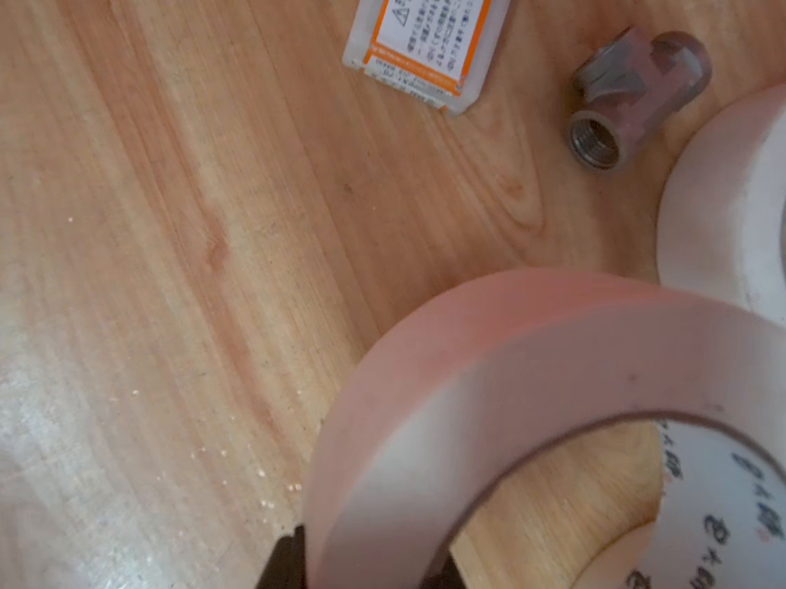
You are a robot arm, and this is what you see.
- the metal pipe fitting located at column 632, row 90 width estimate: 33 millimetres
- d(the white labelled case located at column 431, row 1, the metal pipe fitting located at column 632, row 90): 76 millimetres
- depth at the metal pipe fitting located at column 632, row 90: 163 millimetres
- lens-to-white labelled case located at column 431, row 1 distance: 153 millimetres
